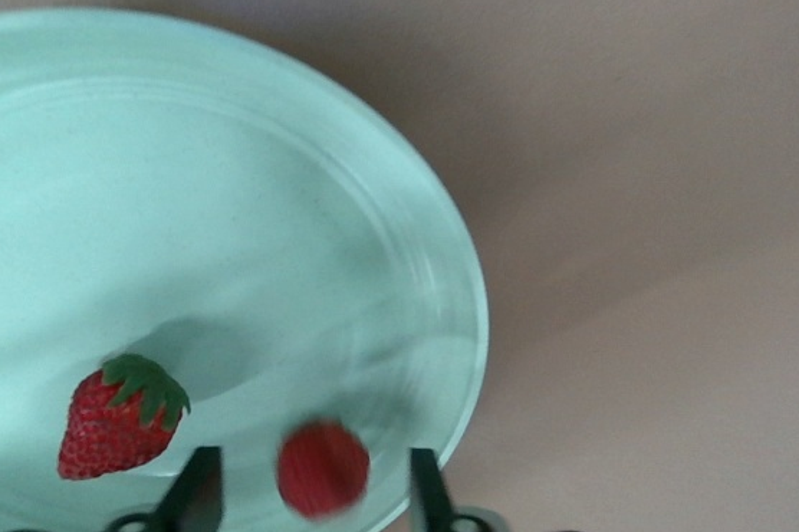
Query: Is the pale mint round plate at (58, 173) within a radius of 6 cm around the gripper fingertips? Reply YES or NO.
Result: NO
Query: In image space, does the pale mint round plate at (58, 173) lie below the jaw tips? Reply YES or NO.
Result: NO
